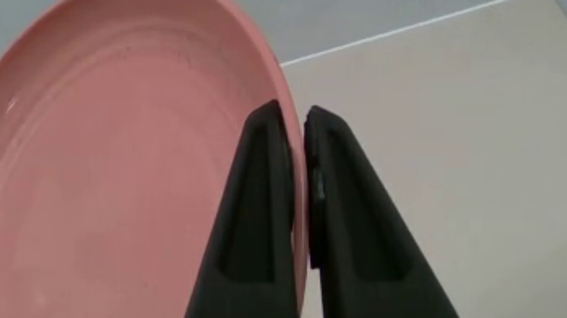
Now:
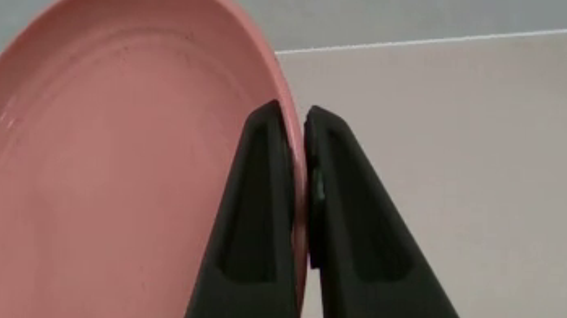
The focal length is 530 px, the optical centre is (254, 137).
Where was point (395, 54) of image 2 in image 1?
[364, 51]
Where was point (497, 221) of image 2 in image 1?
[491, 212]
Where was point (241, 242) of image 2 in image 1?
on the gripper
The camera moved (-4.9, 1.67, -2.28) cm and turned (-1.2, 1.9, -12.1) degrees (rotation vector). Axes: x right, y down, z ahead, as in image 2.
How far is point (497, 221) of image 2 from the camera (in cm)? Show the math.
Match in image 1: (491, 212)
Lens distortion: small
Corrected for the turn = (491, 212) rotated by (1.2, -1.9, 12.1) degrees = (450, 245)
Shift in x = 450 - 497 = -47 px
Pixels from centre = 450 - 254 = 196 px
Depth = (focal length * move right - pixels from centre * move ahead) / shift = (530 * (-4.9) - 196 * (-2.28)) / (-47) = (-2597 - (-446.88)) / (-47) = -2150.12 / (-47) = 45.7 cm
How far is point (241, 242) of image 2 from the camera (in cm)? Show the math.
Match in image 1: it moves with the camera, so can't triangulate
Depth by eye ≈ 8.6 cm
